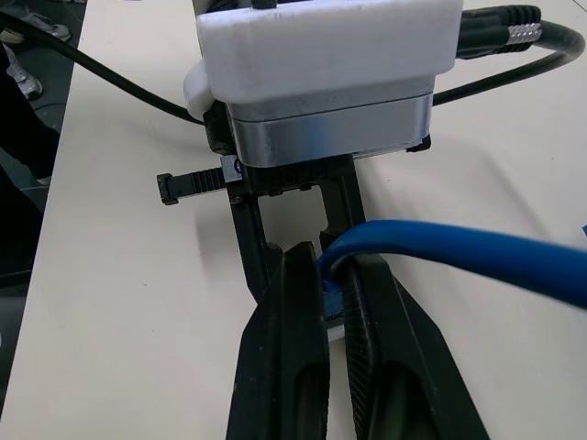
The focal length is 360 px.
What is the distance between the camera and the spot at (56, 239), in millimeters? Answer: approx. 180 millimeters
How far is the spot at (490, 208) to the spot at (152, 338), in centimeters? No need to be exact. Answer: approx. 18 centimeters
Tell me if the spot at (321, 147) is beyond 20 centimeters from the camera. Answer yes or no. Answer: no
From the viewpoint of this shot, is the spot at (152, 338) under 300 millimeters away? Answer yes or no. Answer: yes
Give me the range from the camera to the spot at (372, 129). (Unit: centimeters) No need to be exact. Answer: approx. 9 centimeters
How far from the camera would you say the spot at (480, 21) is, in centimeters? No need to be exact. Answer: approx. 8 centimeters
